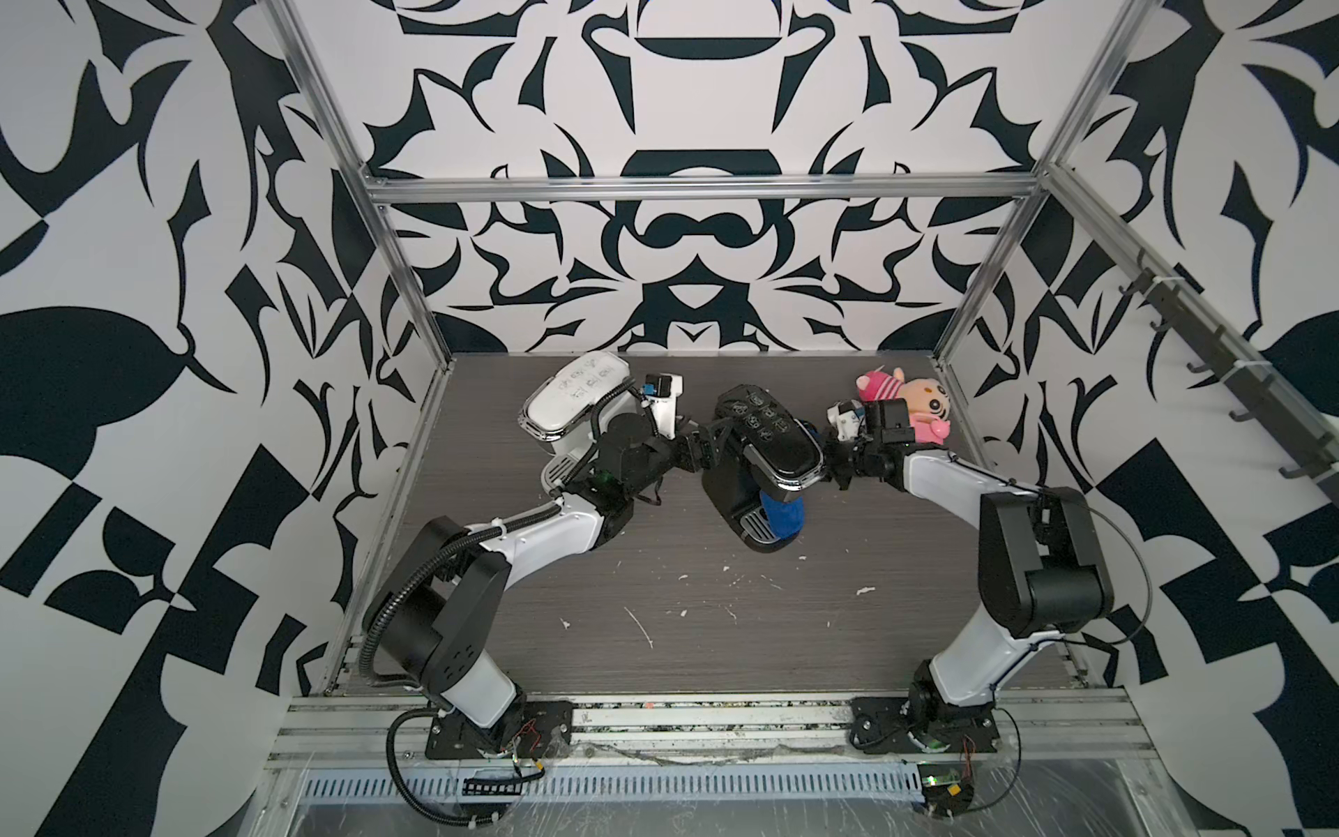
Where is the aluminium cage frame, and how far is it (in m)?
(1091, 201), 0.824 m
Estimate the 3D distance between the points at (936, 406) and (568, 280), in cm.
78.1
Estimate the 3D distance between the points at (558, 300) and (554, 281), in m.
0.053
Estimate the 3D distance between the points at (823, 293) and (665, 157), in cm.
45.2
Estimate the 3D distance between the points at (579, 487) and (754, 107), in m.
0.663
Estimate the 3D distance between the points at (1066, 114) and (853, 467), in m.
0.674
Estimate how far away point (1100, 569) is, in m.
0.489
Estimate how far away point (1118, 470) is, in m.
0.795
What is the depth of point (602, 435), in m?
0.657
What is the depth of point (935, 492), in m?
0.642
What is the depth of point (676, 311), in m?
1.161
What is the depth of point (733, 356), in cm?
126.3
